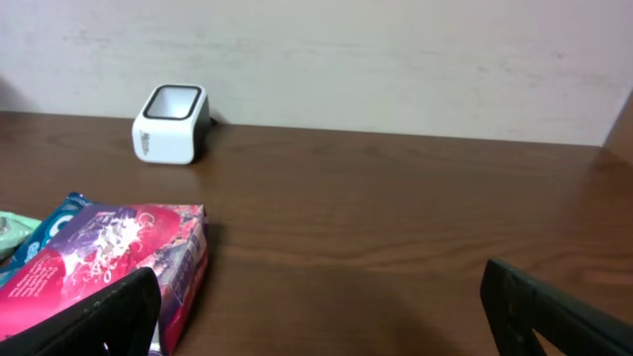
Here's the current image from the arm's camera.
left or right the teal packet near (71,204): Left.
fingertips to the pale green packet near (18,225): 367 mm.
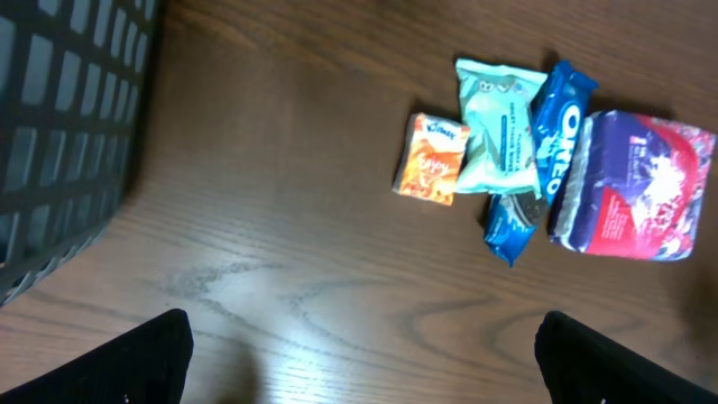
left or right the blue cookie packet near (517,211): Right.
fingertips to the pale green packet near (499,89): 285 mm.
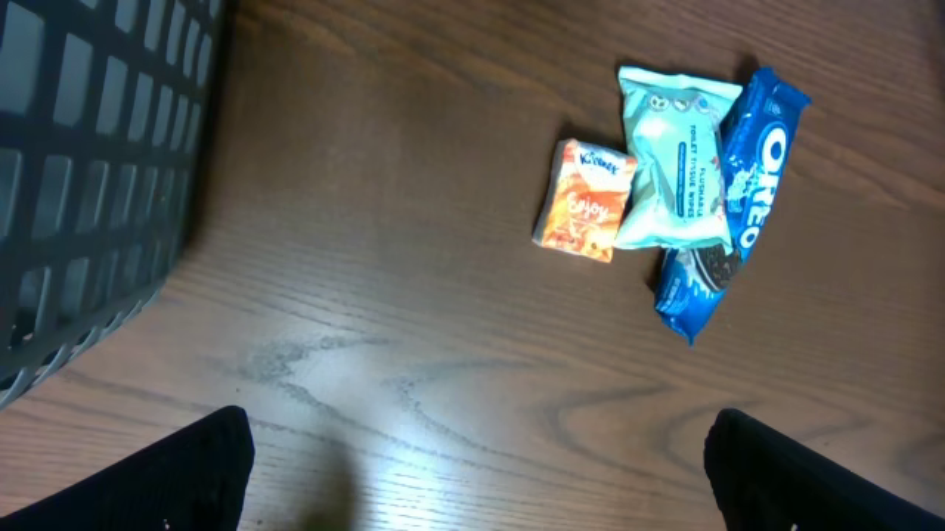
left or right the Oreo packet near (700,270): Right.
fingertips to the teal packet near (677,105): 287 mm.
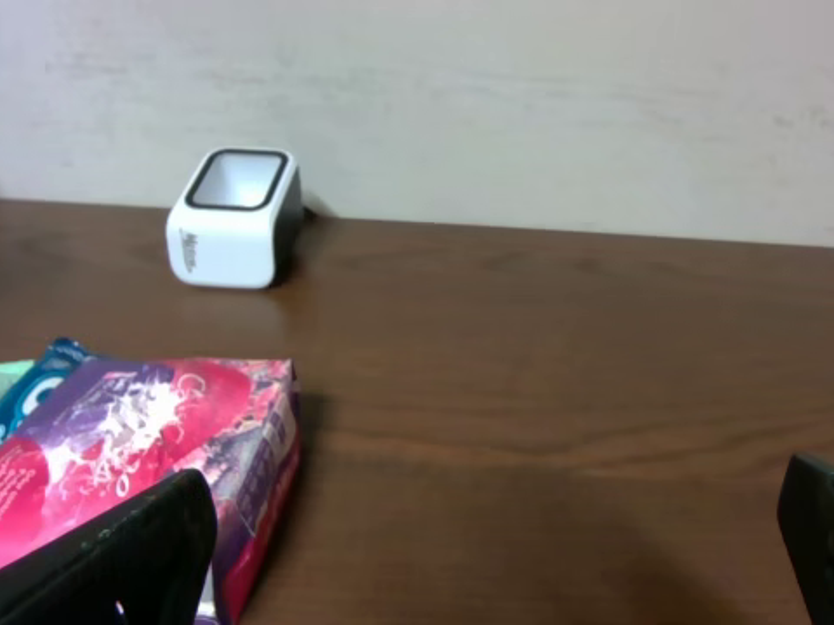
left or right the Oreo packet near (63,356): Left.
